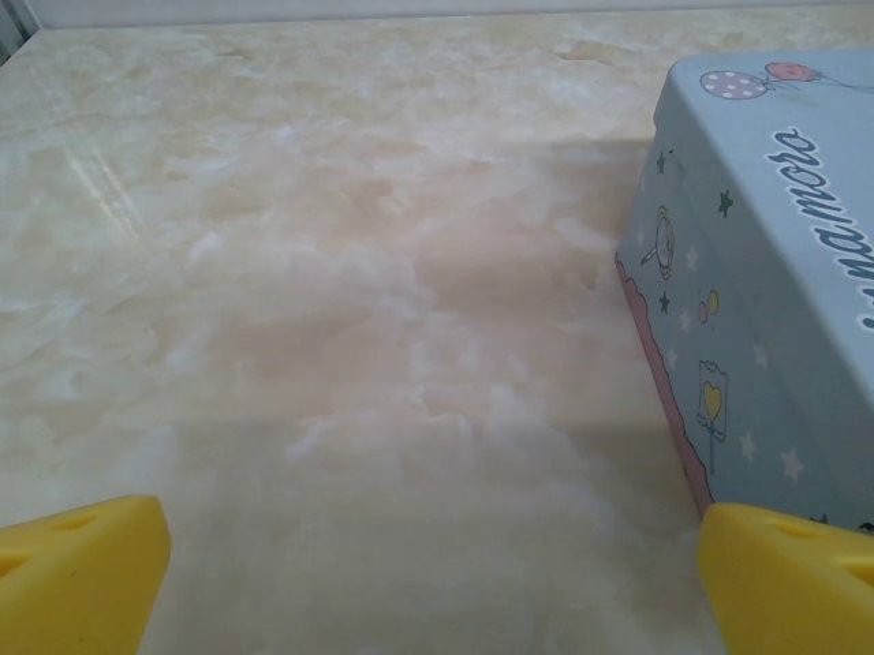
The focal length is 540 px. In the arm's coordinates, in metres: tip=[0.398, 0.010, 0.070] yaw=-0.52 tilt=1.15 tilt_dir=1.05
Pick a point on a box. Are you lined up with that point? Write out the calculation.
Box: at (765, 273)
Where the gripper would land if it went straight down: (432, 608)
Gap right in the picture ≈ 0.071 m
Gap up in the picture ≈ 0.050 m
Picture right, in the arm's axes = (cos(yaw), sin(yaw)) = (cos(-0.52), sin(-0.52)) = (0.868, -0.497)
Picture up, in the arm's axes = (-sin(yaw), cos(yaw)) = (0.497, 0.868)
Move = gap right × picture right + gap up × picture up = 0.071 × (0.868, -0.497) + 0.050 × (0.497, 0.868) = (0.086, 0.008) m
New position = tip + move = (0.398, 0.010) + (0.086, 0.008) = (0.484, 0.018) m
Length of the move = √(0.086² + 0.008²) = 0.086 m
Lined up (within 0.02 m)? 0.086 ≥ 0.02, so no
